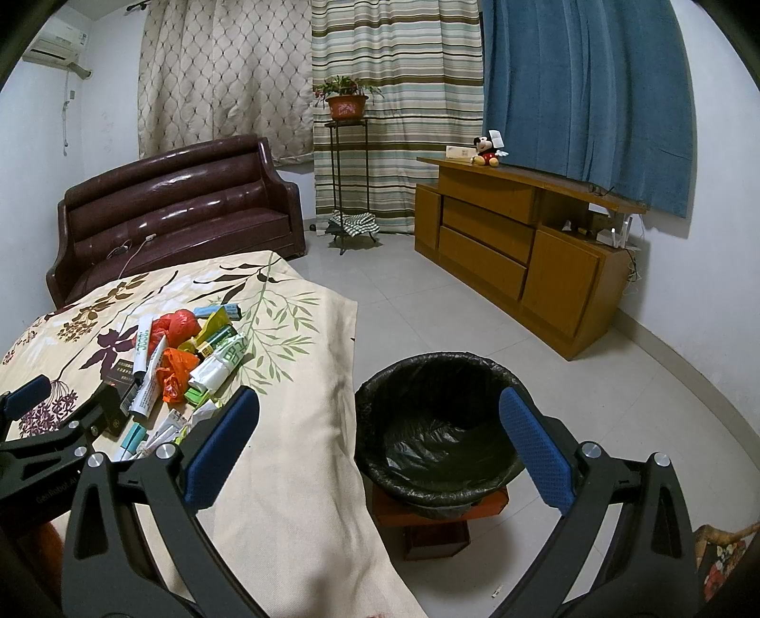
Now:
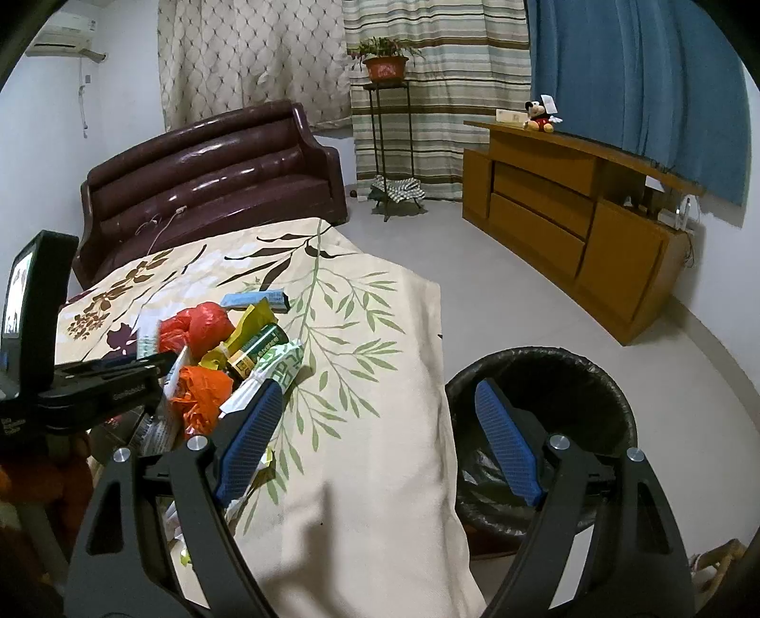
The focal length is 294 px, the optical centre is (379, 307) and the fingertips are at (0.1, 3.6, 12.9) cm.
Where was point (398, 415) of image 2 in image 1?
[306, 381]
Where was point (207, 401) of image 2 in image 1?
[181, 371]
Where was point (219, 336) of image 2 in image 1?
[190, 332]
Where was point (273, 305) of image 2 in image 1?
[230, 314]
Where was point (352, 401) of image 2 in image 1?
[277, 373]
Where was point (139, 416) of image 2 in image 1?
[130, 385]
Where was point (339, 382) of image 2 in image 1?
[270, 362]
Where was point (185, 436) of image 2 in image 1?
[165, 395]
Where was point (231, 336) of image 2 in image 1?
[199, 334]
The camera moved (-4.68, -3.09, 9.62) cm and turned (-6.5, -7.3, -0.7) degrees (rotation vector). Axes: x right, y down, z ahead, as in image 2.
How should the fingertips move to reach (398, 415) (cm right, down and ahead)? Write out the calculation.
In image 1: (306, 381)
Lens distortion: small
With the camera's turn undone = (306, 381) rotated by (6.5, 7.3, 0.7) degrees = (345, 344)
Shift in y = 344 - 415 = -71 px
Pixels from centre = 344 - 307 = 37 px
Depth = (focal length · move down - pixels from centre · move ahead) / shift = (294 · (-3.09) - 37 · 9.62) / (-71) = (-908.46 - 355.94) / (-71) = -1264.4 / (-71) = 17.8 cm
Right of the camera ≈ 1.2 cm
Down from the camera ≈ 6.9 cm
From the fingertips = (right, down, depth) - fingertips = (1.2, 6.9, 17.8) - (0.1, 3.6, 12.9) = (1.1, 3.3, 4.9) cm
Would the fingertips close on that exact spot? no
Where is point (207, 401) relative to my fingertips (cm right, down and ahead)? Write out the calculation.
In image 1: (181, 371)
Lens distortion: large, but it mostly cancels out here
With the camera's turn undone = (181, 371) rotated by (6.5, 7.3, 0.7) degrees = (234, 331)
Shift in y = 331 - 401 = -70 px
Pixels from centre = 331 - 307 = 24 px
Depth = (focal length · move down - pixels from centre · move ahead) / shift = (294 · (-3.09) - 24 · 9.62) / (-70) = (-908.46 - 230.88) / (-70) = -1139.34 / (-70) = 16.3 cm
Right of the camera ≈ -11.4 cm
Down from the camera ≈ 6.3 cm
From the fingertips = (right, down, depth) - fingertips = (-11.4, 6.3, 16.3) - (0.1, 3.6, 12.9) = (-11.5, 2.7, 3.4) cm
Would the fingertips close on that exact spot? no
